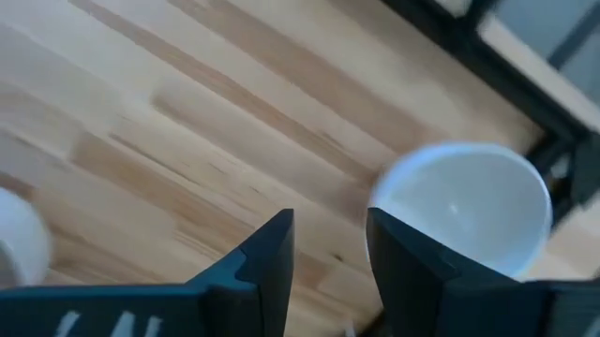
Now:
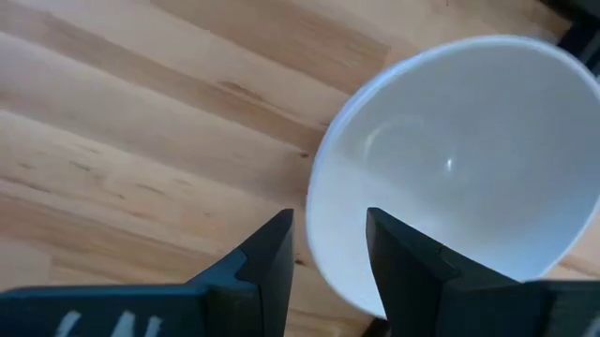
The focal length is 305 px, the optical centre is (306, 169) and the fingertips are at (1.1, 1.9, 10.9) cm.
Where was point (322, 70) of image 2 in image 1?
[382, 135]
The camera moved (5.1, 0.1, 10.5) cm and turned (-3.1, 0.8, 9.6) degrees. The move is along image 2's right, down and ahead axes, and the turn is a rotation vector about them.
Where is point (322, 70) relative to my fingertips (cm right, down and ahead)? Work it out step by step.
Match in image 1: (382, 135)
Lens distortion: small
Without the rotation = (382, 135) rotated by (3.1, -0.8, -9.6) degrees = (370, 106)
Disparity in x = 370 - 322 = 48 px
Pixels from centre = 370 - 306 = 64 px
Depth = (focal length * move right - pixels from centre * move ahead) / disparity = (305 * 5.1 - 64 * 10.5) / 48 = (1555.5 - 672) / 48 = 883.5 / 48 = 18.4 cm
Right of the camera = (x - centre x) * depth / focal length = (322 - 306) * 18.4 / 305 = 1.0 cm
Down from the camera = (y - centre y) * depth / focal length = (70 - 169) * 18.4 / 305 = -6.0 cm
Offset = (right, down, depth) - fingertips = (1.0, -6.0, 18.4) - (1.1, 1.9, 10.9) = (-0.1, -7.9, 7.5) cm
Between the fingers? no
